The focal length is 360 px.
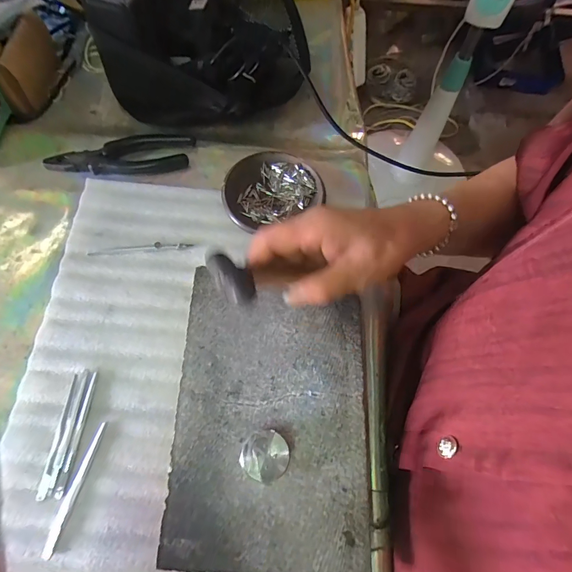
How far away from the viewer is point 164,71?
1.366 ft

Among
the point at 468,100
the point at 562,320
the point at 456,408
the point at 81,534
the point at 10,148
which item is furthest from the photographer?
the point at 468,100

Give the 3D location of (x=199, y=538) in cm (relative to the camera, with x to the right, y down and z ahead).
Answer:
(-6.1, 17.9, 25.5)

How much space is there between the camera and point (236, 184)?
413 mm

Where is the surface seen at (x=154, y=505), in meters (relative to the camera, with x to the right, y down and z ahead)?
(-0.111, 0.186, 0.306)

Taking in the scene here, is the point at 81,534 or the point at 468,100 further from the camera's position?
the point at 468,100

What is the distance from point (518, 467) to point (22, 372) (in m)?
0.40

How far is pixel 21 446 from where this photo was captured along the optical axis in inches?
12.38

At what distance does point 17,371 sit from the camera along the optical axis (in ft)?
1.12

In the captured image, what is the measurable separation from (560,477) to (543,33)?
1479mm

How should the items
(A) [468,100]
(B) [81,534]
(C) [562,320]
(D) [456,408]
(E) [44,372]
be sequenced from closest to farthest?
(C) [562,320] < (D) [456,408] < (B) [81,534] < (E) [44,372] < (A) [468,100]

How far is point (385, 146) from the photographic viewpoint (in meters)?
1.18

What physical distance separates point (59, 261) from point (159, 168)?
0.493ft

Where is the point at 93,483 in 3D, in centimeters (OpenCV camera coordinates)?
(-16.4, 16.9, 30.9)

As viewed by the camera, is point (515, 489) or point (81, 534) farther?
point (81, 534)

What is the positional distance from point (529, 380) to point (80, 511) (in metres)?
0.35

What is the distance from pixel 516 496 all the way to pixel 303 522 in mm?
144

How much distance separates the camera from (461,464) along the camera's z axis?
0.742 feet

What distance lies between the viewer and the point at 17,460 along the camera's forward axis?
311 mm

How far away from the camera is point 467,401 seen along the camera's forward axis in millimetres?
231

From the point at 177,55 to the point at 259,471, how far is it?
50.2 cm

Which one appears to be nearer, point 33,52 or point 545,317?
point 545,317

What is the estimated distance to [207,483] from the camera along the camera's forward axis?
0.27 meters
